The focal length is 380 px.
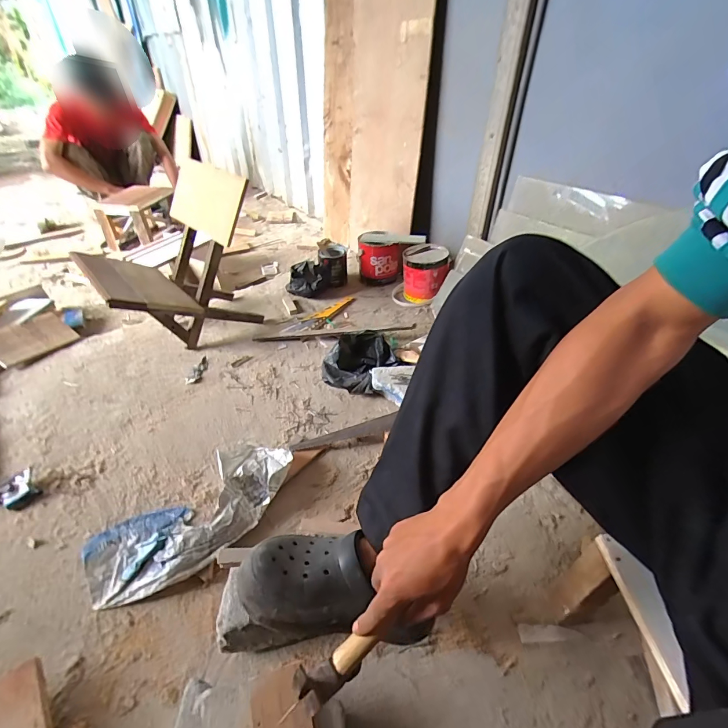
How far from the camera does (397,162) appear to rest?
4.572 feet

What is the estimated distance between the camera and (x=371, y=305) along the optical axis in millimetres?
1332

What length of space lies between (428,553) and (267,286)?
1.24 meters

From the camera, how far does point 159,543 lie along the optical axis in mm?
634

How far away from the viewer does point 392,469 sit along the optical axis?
49.5 centimetres

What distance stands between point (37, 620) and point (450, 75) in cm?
170.8

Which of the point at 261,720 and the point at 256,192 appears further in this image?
the point at 256,192

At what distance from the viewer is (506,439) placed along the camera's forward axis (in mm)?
343

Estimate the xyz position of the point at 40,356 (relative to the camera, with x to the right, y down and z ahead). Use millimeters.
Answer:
(-940, -21, 1090)

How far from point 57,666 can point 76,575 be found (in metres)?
0.13

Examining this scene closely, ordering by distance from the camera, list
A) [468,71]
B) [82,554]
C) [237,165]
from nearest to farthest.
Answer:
[82,554] < [468,71] < [237,165]

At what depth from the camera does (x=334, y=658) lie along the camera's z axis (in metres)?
0.40

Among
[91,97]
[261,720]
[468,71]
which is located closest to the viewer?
[261,720]

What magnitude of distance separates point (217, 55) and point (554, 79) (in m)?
1.95

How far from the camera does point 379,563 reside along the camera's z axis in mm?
372

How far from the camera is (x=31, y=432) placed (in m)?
0.88

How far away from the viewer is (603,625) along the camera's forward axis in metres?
0.57

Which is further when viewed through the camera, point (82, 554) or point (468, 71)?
point (468, 71)

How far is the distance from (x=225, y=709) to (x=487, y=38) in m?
1.69

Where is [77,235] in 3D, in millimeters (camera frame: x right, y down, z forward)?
(-1446, -650, 1894)

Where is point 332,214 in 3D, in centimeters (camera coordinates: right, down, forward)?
(-14.7, -69.9, 175.1)

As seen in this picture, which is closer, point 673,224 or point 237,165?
point 673,224

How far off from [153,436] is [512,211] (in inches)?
45.51
